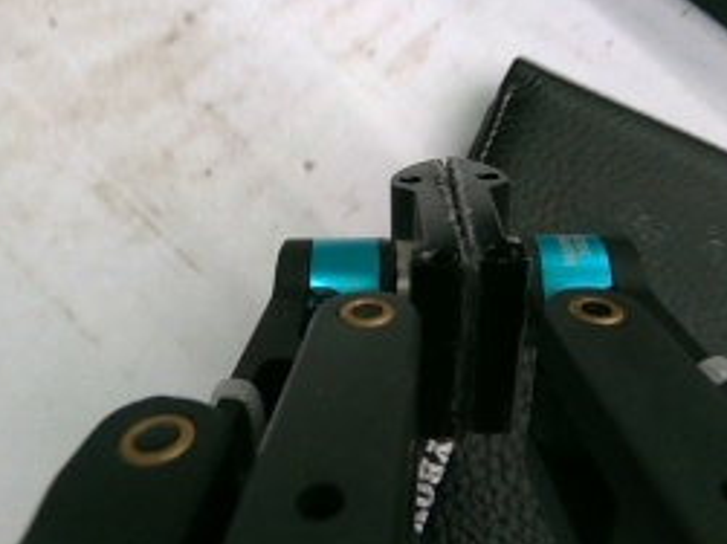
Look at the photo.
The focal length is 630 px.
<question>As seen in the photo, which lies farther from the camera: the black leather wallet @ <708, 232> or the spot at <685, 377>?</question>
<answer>The black leather wallet @ <708, 232>, by depth.</answer>
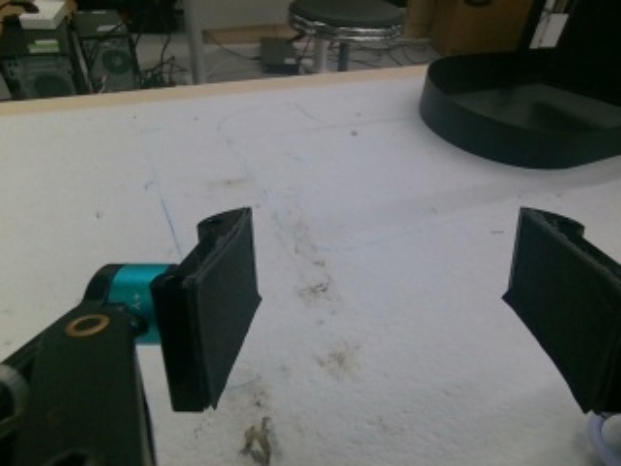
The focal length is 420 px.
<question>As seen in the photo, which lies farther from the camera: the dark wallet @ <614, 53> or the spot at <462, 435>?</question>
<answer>The dark wallet @ <614, 53>, by depth.</answer>
